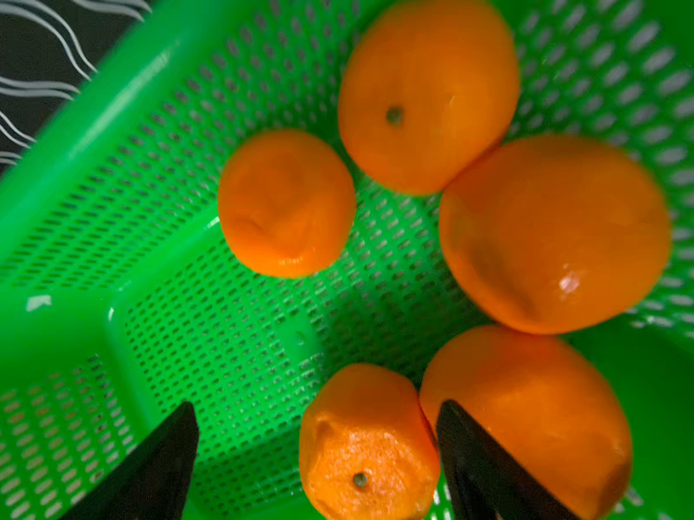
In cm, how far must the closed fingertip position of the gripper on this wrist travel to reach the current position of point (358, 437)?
4.9

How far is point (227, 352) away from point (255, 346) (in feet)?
0.078

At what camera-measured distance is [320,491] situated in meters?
0.142

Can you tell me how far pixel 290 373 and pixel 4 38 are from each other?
275mm

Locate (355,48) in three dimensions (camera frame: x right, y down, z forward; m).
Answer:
(0.003, -0.086, 0.127)

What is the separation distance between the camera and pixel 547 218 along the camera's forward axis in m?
0.110

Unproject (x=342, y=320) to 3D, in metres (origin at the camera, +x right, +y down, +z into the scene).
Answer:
(-0.004, 0.035, 0.186)

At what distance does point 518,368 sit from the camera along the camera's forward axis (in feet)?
0.395

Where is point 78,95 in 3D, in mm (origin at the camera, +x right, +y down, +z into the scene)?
(-105, -60, 103)

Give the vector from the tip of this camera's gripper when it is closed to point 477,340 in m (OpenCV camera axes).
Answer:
(0.066, -0.016, 0.040)

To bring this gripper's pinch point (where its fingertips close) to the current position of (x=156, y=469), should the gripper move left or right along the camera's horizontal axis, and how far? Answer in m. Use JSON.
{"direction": "left", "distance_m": 0.037}

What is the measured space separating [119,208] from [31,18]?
14.2cm

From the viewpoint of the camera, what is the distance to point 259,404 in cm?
20.2

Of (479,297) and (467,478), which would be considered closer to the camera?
(467,478)

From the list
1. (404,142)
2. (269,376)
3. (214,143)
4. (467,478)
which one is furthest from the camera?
(269,376)

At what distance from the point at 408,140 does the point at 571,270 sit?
7.3cm

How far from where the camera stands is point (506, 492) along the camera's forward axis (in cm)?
7.3

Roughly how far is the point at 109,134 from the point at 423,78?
0.127 m

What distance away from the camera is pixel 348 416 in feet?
0.454

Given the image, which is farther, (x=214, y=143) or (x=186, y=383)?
(x=186, y=383)

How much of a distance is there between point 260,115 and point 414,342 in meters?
0.145

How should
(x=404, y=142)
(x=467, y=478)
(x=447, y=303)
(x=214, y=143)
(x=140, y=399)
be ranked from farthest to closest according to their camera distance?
(x=140, y=399) → (x=447, y=303) → (x=214, y=143) → (x=404, y=142) → (x=467, y=478)

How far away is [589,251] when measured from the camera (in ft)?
0.352

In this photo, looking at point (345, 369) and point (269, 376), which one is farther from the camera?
point (269, 376)

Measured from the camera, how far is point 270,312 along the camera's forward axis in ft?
0.639

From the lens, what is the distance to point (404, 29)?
0.110m

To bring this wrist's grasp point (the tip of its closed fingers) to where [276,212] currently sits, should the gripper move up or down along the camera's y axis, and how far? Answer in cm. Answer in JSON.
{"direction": "up", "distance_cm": 7.0}
